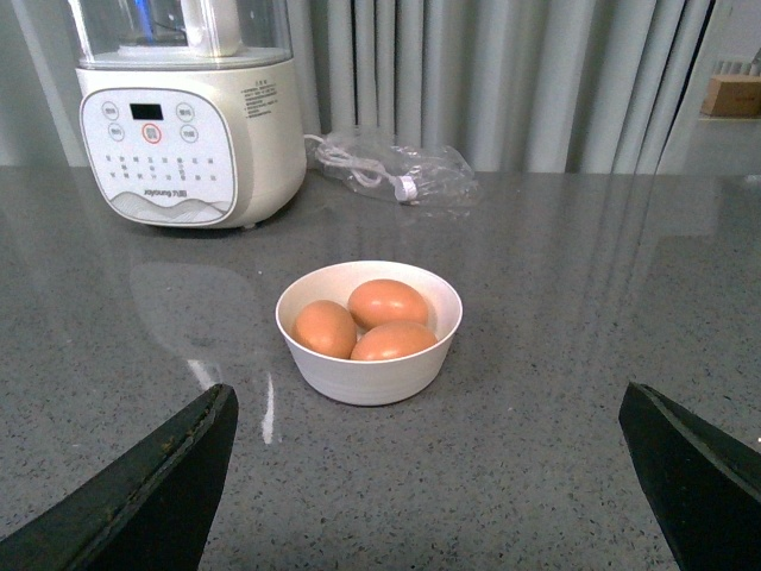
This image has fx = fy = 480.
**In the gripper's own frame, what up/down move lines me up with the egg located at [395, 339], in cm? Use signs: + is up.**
-9.5

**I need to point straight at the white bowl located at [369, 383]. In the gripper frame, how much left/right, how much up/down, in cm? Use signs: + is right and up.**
[-1.5, -11.1]

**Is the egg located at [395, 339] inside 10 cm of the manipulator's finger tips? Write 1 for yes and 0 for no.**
0

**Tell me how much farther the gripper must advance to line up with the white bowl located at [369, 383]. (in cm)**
13.1

